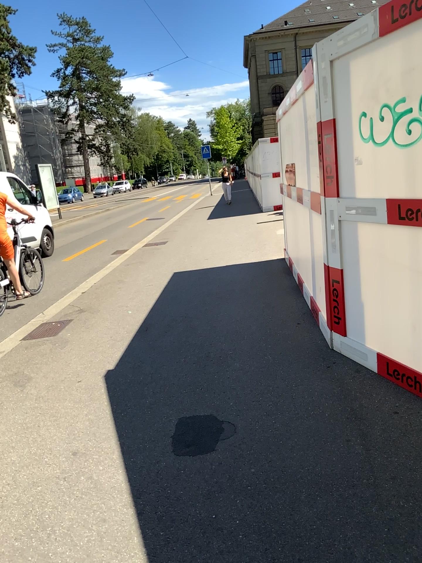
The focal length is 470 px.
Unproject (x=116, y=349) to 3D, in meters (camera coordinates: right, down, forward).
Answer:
(-0.94, 0.69, 4.61)

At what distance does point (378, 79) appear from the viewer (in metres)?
2.58

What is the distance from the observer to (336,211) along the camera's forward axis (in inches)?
126

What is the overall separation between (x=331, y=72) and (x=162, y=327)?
8.67ft

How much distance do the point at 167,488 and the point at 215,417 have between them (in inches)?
25.0

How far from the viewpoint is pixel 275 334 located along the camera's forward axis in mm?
3992

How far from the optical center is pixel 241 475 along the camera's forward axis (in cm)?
221

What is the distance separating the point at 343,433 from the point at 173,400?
1099 mm

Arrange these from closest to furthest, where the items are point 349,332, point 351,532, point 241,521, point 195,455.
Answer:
point 351,532 → point 241,521 → point 195,455 → point 349,332

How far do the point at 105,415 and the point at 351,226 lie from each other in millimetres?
1994

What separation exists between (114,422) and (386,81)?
2.49 meters

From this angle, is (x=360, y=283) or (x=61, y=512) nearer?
(x=61, y=512)

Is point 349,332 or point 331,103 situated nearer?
point 331,103

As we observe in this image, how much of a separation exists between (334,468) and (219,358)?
61.2 inches

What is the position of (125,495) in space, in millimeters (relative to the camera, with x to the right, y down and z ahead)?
(-400, 993, 2162)

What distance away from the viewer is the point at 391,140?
8.35ft

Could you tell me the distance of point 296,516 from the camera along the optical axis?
6.26ft

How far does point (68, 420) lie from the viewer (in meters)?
2.96

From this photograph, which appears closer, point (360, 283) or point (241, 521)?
point (241, 521)

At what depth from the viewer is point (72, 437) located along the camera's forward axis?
2.73 m

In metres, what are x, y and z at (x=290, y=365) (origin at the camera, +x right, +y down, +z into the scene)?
(0.56, 0.61, 3.35)

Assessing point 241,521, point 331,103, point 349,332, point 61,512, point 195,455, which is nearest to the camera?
point 241,521

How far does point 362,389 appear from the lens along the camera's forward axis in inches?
113
